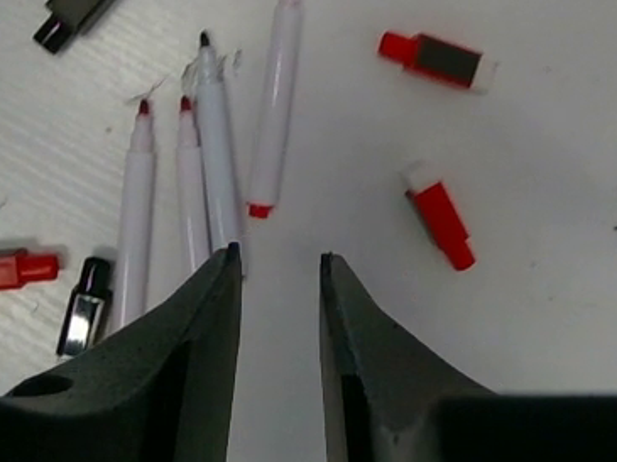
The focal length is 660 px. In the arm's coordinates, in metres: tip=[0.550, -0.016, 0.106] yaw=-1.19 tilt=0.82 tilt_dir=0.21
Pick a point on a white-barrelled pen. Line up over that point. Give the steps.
White-barrelled pen: at (191, 166)
Spot straight below the gripper: (249, 220)
Gap right in the image: about -0.019 m
Gap up in the image: about 0.019 m
Image right, in the arm's axes = (cos(yaw), sin(yaw)) = (cos(-1.19), sin(-1.19)) = (0.372, -0.928)
Image up, in the arm's axes = (-sin(yaw), cos(yaw)) = (0.928, 0.372)
Move = gap right * image right + gap up * image up = -0.019 * (0.372, -0.928) + 0.019 * (0.928, 0.372) = (0.011, 0.025) m
New position = tip + move = (0.550, -0.016) + (0.011, 0.025) = (0.561, 0.009) m
Distance to move = sqrt(0.011^2 + 0.025^2) = 0.027 m
Already lined up (within 0.02 m)? 0.027 >= 0.02, so no
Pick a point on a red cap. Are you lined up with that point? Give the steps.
Red cap: at (401, 48)
Spot straight below the gripper: (249, 220)
Gap right in the image: about 0.051 m
Gap up in the image: about 0.059 m
Image right, in the arm's axes = (cos(yaw), sin(yaw)) = (cos(-1.19), sin(-1.19)) = (0.372, -0.928)
Image up, in the arm's axes = (-sin(yaw), cos(yaw)) = (0.928, 0.372)
Move = gap right * image right + gap up * image up = 0.051 * (0.372, -0.928) + 0.059 * (0.928, 0.372) = (0.074, -0.025) m
New position = tip + move = (0.550, -0.016) + (0.074, -0.025) = (0.624, -0.041) m
Distance to move = sqrt(0.074^2 + (-0.025)^2) = 0.078 m
Lined up (within 0.02 m)? 0.078 >= 0.02, so no
